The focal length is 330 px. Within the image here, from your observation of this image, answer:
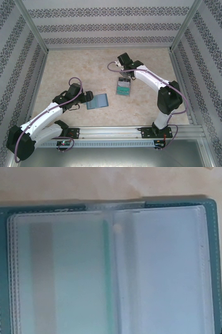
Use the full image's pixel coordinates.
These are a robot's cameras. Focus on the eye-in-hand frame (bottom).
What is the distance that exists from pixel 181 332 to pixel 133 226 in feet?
0.24

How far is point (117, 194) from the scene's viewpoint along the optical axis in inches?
8.07

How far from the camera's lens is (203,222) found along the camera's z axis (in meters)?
0.23

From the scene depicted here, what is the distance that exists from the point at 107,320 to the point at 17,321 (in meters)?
0.05

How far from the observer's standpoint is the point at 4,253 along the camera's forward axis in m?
0.17

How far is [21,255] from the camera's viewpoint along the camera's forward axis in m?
0.17

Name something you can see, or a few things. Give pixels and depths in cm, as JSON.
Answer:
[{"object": "card holder", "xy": [102, 296], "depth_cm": 19.3}, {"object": "teal-green credit card", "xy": [73, 292], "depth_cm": 18.3}]

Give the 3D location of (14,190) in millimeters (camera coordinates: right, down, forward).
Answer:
(-53, -33, 172)

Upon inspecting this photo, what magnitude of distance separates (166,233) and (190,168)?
0.177ft

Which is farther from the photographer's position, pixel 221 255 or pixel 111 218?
pixel 221 255

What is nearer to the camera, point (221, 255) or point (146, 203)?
point (146, 203)

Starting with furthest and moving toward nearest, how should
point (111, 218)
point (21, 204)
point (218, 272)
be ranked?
1. point (218, 272)
2. point (111, 218)
3. point (21, 204)

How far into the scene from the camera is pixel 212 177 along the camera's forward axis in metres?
0.24

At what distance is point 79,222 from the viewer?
0.18 m

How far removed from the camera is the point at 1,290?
0.17m

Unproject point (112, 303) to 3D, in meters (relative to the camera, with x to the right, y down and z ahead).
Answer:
(0.000, 0.031, 0.197)

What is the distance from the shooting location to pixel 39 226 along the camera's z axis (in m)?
0.17

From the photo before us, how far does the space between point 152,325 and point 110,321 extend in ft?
0.10
